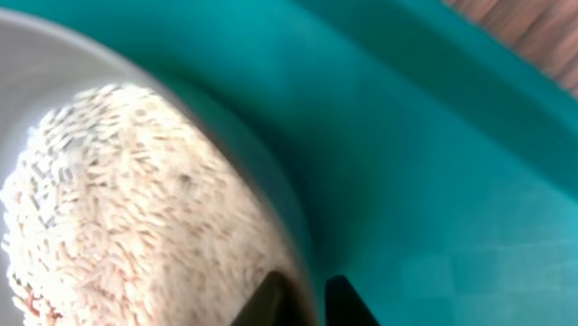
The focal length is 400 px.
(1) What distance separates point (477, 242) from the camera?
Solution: 3.9 inches.
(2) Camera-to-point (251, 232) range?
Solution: Maybe 3.8 inches.
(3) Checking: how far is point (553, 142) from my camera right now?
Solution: Close to 3.2 inches.
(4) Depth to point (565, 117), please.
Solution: I'd estimate 2.9 inches.
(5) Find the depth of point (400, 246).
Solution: About 4.1 inches from the camera.
